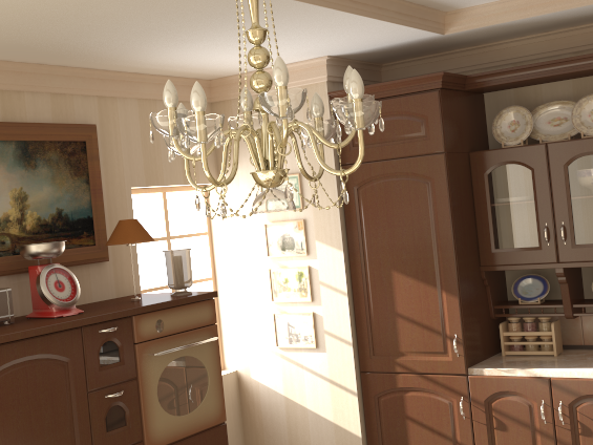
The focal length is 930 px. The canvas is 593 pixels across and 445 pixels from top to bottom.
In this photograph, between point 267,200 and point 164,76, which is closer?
point 267,200

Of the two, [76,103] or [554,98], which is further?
[554,98]

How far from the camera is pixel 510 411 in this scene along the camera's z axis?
4.64 meters

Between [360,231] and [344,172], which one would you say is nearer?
[344,172]

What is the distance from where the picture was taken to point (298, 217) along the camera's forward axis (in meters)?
5.16

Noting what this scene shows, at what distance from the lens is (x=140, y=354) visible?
4050 mm

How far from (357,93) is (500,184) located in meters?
3.12

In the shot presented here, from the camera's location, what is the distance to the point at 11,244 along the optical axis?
406 cm

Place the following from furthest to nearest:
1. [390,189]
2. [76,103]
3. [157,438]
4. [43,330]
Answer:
[390,189] → [76,103] → [157,438] → [43,330]

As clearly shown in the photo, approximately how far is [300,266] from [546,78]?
1607 millimetres

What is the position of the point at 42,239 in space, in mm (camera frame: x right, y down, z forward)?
(-1173, 81, 4222)

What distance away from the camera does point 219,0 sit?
3.39 m

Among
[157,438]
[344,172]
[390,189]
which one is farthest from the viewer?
[390,189]

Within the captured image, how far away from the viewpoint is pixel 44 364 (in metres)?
3.59

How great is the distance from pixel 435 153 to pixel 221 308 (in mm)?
1589

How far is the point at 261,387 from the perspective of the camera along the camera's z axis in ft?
17.6

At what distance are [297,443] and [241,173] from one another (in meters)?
1.55

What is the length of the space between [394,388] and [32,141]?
2.26m

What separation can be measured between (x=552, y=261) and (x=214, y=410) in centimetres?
183

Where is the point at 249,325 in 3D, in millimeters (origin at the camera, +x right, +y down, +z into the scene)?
(-275, 597, 5386)

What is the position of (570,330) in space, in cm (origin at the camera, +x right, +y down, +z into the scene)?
(143, 56, 506)

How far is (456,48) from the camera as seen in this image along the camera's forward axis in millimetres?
5204

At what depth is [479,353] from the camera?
488 cm
